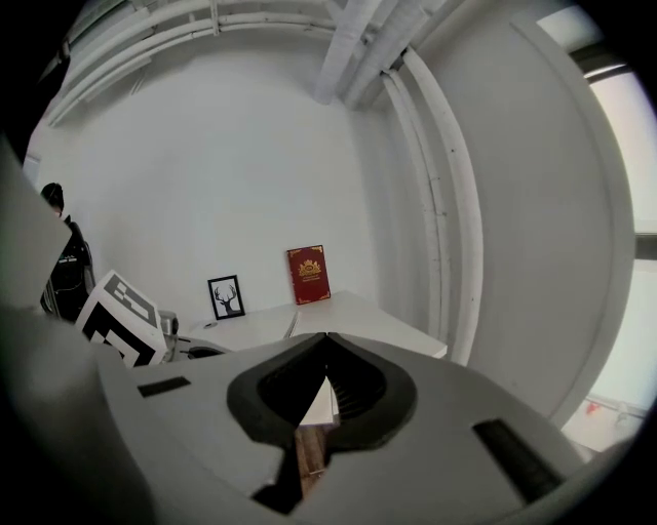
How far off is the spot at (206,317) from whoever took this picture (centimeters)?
63.0 cm
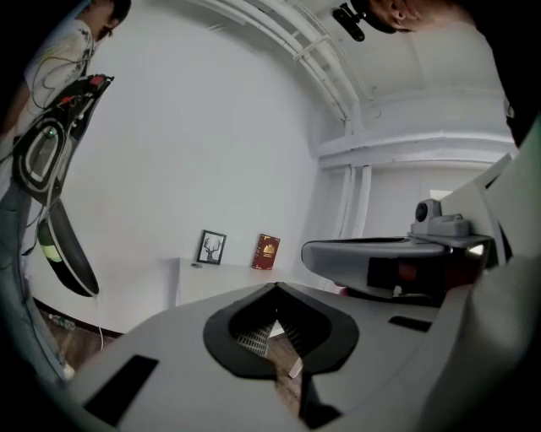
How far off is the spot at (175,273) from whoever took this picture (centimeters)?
60.8 cm
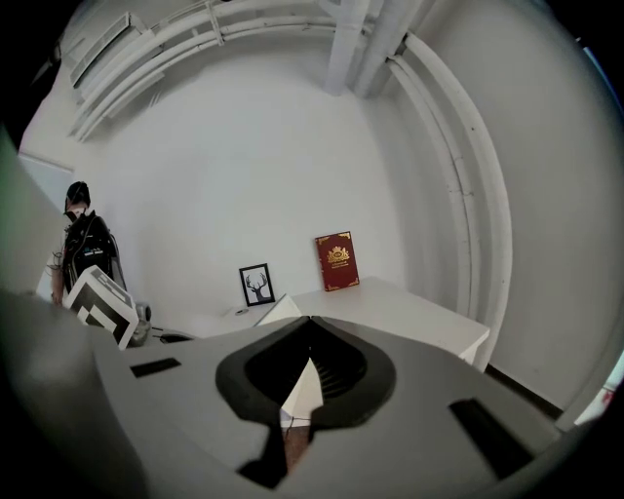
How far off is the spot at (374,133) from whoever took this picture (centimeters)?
75.3 cm
